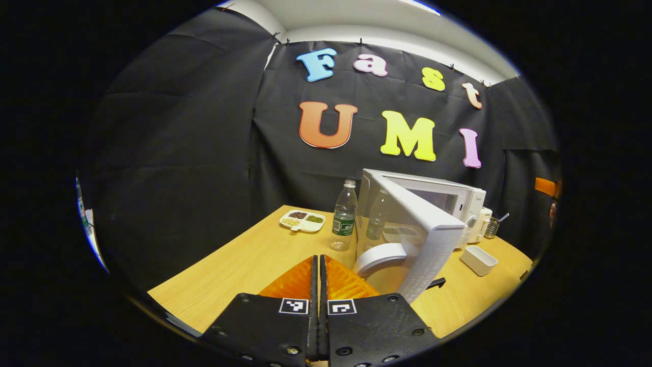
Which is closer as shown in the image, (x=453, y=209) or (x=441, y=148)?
(x=453, y=209)

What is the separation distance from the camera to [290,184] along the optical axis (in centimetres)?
81.7

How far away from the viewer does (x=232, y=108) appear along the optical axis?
1.938 ft

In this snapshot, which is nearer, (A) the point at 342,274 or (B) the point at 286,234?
(A) the point at 342,274

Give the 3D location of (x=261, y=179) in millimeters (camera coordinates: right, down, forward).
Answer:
(-330, -39, 810)

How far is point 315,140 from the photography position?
30.86 inches

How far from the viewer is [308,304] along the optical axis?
6.3 centimetres

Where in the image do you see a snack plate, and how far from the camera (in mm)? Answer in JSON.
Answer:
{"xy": [301, 220], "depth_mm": 559}

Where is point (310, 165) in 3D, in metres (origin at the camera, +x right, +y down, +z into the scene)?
(-0.067, -0.117, 0.798)

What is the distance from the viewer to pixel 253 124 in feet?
2.501

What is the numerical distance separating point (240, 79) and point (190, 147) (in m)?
0.455

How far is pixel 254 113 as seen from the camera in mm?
758

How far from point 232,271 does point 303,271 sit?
0.842 ft

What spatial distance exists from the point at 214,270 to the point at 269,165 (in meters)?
0.660

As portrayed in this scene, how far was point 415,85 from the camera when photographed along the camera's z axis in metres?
0.705

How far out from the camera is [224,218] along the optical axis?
0.662 m

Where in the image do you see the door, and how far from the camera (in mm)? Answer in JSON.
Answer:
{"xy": [426, 236], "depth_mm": 89}

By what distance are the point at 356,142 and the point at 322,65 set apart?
608 millimetres

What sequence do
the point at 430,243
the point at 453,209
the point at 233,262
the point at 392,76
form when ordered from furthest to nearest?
the point at 392,76 > the point at 453,209 > the point at 233,262 > the point at 430,243

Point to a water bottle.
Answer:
(343,217)
